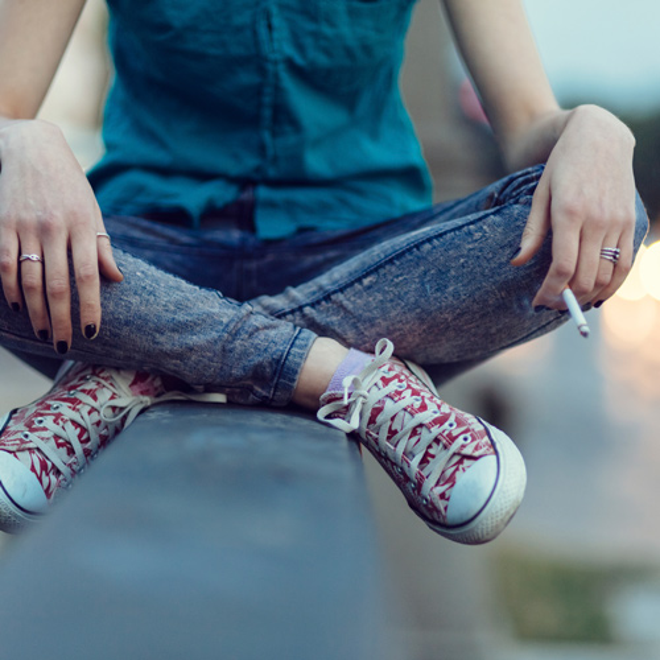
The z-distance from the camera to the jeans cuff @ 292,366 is 1.2 m.
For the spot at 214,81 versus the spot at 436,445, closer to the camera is the spot at 436,445.
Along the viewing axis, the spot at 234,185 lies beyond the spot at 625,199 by 0.3 m.
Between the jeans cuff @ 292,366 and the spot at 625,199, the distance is 0.4 m.
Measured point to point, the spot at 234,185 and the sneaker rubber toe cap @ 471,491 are 0.5 m apart.
